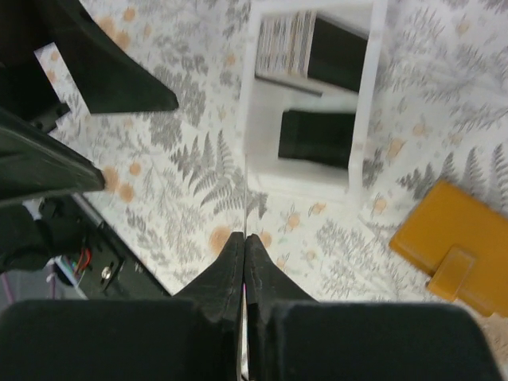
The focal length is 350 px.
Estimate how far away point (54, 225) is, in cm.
49.8
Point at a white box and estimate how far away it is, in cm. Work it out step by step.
Position in the image: (299, 178)
Edges: (241, 85), (371, 102)
Apparent span = √((371 − 241)² + (102 − 85)²) = 131 px
Physical span ≈ 11.8 cm
Depth = focal length × physical span / apparent span = 350 × 11.8 / 131 = 31.5 cm
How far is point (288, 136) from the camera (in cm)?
37.8
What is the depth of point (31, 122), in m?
0.222
